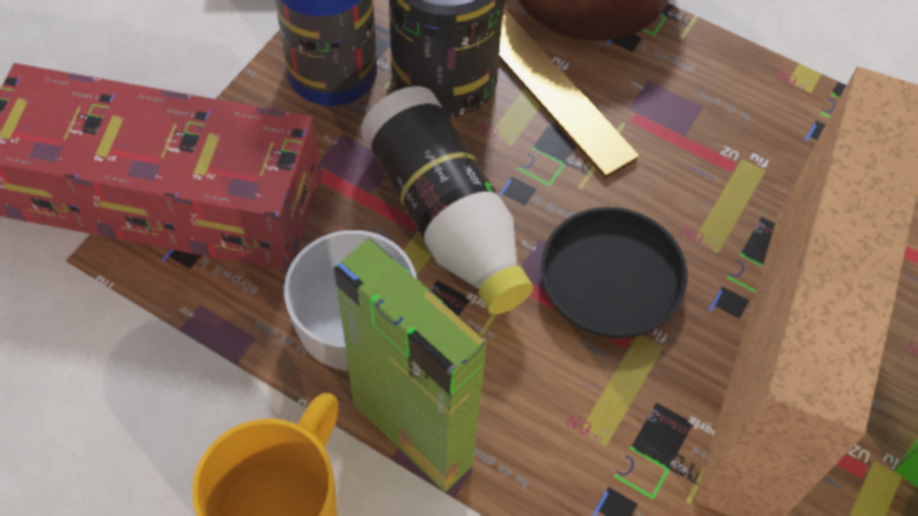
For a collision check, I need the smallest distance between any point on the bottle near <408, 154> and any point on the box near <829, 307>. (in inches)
5.0 inches
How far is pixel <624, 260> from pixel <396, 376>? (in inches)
8.4 inches
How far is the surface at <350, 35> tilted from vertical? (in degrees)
0°
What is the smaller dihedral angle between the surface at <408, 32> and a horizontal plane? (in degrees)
90°
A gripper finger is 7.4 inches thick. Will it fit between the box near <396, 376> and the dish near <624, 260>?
no
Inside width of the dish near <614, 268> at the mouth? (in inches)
3.4 inches
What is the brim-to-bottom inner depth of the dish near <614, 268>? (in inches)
0.4 inches
